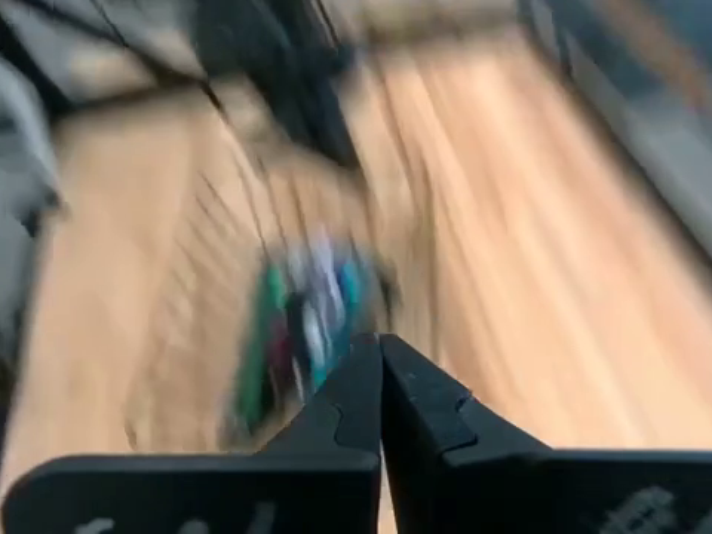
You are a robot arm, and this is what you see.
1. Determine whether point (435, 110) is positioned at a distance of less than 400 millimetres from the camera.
No.
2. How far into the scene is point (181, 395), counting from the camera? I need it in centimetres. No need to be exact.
48 centimetres or so.
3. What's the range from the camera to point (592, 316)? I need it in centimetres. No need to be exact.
The camera is 50 centimetres from point (592, 316).
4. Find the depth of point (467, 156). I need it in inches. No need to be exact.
Point (467, 156) sits about 25 inches away.
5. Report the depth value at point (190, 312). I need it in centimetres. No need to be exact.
53 centimetres.
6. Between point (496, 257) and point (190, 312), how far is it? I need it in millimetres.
Best guess: 348 millimetres.
